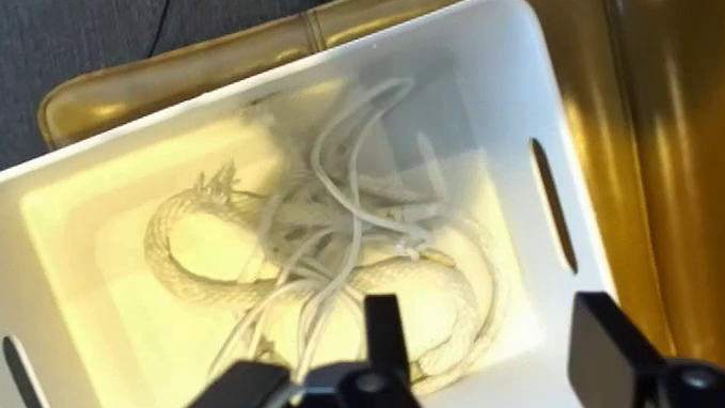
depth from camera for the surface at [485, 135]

0.620 m

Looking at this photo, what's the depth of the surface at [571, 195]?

0.493 m

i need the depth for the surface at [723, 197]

0.649 m

